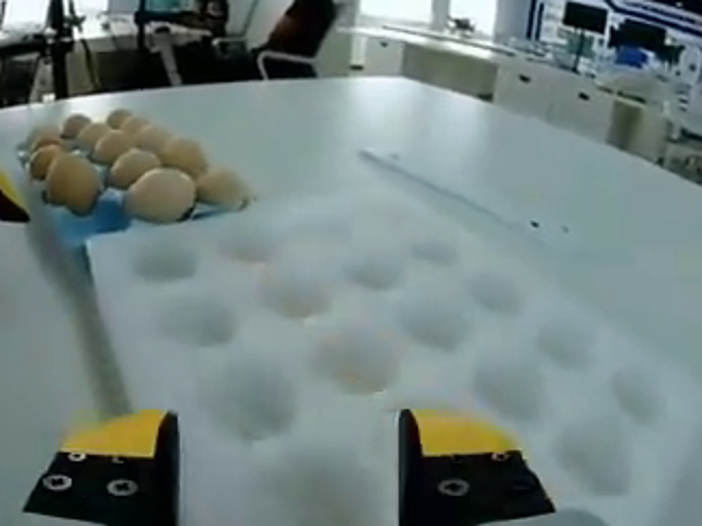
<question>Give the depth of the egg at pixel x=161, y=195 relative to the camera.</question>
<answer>The egg at pixel x=161, y=195 sits about 29.7cm away.</answer>
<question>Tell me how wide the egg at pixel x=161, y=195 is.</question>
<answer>About 4.3cm.</answer>
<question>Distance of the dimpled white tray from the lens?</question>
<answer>Around 21.2cm.</answer>
